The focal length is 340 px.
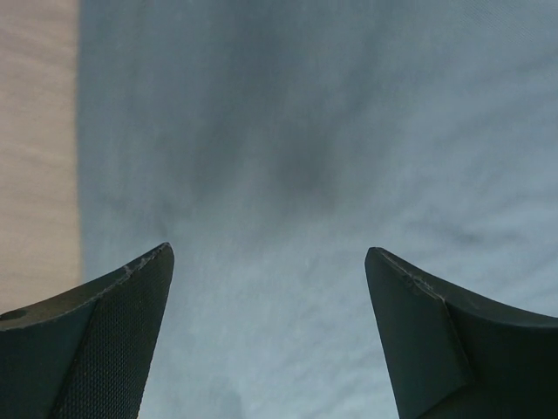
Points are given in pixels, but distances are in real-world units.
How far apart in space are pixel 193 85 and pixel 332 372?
0.218 metres

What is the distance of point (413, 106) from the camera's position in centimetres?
15.4

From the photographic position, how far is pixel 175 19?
123 mm

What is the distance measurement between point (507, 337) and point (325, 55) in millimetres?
116

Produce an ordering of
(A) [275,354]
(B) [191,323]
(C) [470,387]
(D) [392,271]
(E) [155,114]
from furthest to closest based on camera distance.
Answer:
(A) [275,354]
(B) [191,323]
(E) [155,114]
(D) [392,271]
(C) [470,387]

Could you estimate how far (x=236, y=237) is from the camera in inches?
6.97

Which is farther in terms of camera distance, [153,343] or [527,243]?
[527,243]

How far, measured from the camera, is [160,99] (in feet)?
0.449

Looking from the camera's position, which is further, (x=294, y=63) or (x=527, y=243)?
(x=527, y=243)

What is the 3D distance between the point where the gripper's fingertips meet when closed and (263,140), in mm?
50

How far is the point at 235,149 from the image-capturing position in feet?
0.499

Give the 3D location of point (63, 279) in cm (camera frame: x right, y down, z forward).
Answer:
(-11.2, 3.5, 17.5)

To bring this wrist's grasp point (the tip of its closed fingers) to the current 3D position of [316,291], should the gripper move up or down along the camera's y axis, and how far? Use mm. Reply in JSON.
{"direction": "down", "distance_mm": 29}

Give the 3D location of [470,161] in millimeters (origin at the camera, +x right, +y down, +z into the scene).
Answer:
(97, -26, 173)

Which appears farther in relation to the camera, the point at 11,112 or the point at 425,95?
the point at 425,95

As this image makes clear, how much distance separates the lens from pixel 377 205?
0.588ft

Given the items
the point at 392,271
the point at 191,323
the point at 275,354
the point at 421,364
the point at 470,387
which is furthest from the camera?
the point at 275,354

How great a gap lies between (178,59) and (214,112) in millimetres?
24

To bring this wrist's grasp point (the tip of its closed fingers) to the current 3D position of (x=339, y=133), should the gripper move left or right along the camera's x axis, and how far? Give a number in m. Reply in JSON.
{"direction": "right", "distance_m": 0.030}

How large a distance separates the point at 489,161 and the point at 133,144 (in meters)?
0.172

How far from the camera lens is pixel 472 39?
5.58 inches

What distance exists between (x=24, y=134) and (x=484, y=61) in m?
0.195

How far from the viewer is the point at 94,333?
0.274 ft

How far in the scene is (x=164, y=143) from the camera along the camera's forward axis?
14.6cm

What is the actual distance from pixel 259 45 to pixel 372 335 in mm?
197

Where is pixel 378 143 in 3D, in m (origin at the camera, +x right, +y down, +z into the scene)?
(0.046, -0.032, 0.160)

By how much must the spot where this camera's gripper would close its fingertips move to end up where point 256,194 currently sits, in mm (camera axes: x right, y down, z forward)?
(-8, -26, 16)
